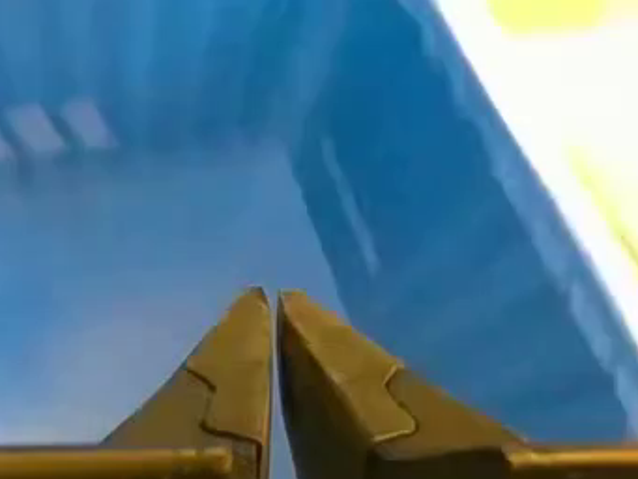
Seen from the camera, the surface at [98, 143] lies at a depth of 380 mm.
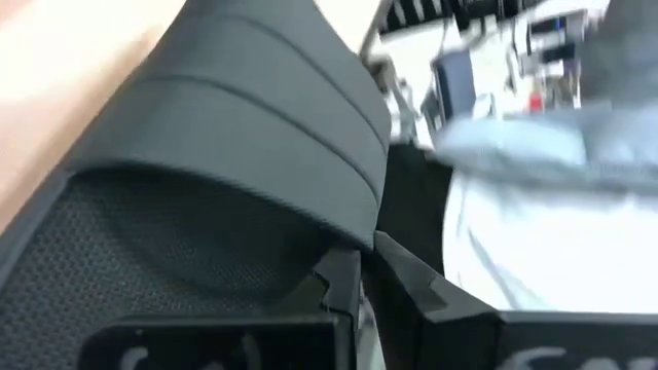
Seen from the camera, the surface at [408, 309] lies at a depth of 63 mm.
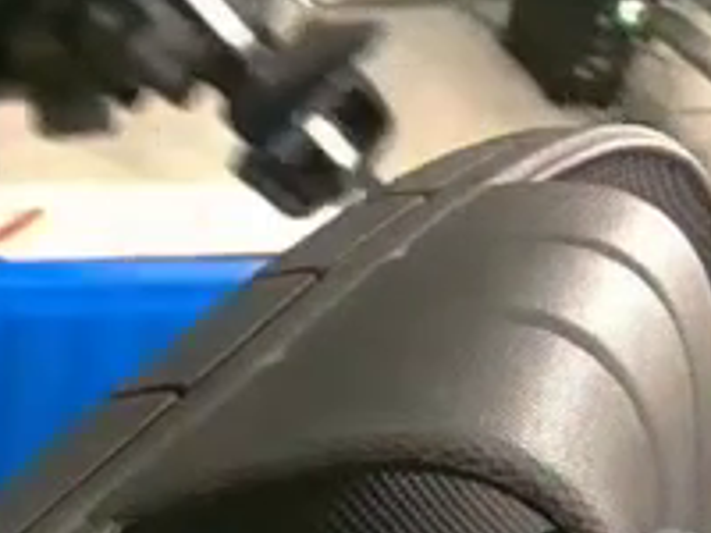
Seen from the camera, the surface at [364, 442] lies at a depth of 109 mm.
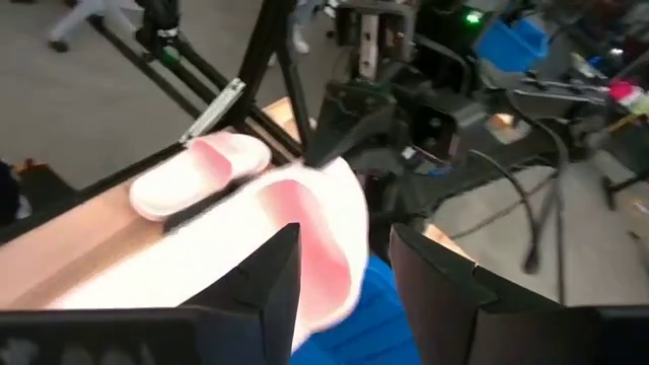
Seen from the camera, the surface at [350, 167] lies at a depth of 236 mm.
